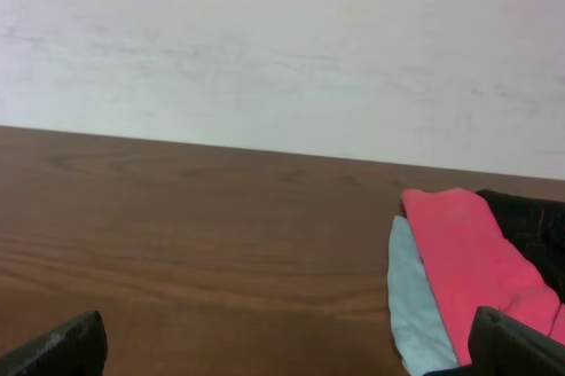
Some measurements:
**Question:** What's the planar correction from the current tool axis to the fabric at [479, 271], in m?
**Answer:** 0.192 meters right / 0.141 meters down

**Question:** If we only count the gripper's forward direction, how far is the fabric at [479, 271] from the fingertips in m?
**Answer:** 0.236 meters

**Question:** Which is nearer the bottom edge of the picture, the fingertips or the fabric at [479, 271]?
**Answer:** the fingertips

